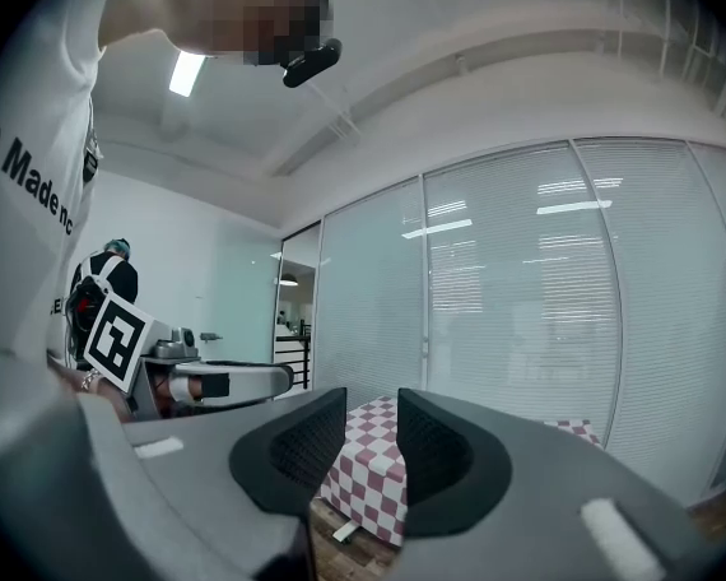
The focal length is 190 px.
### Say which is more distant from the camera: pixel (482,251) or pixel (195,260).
pixel (195,260)

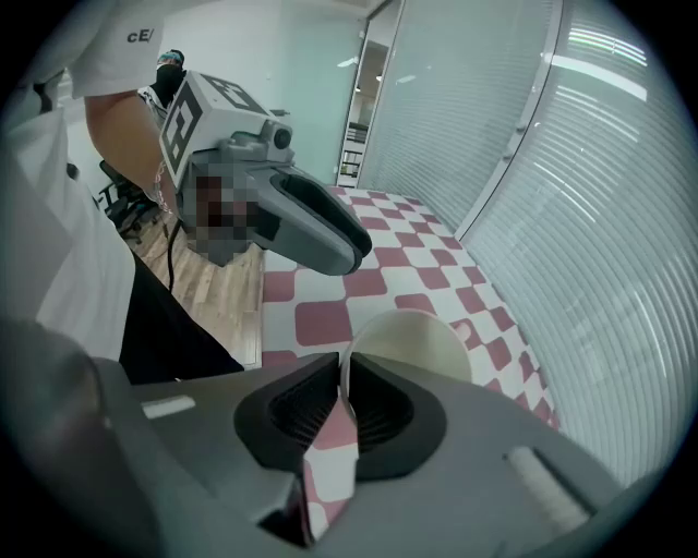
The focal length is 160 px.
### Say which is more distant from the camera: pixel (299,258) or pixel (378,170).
pixel (378,170)

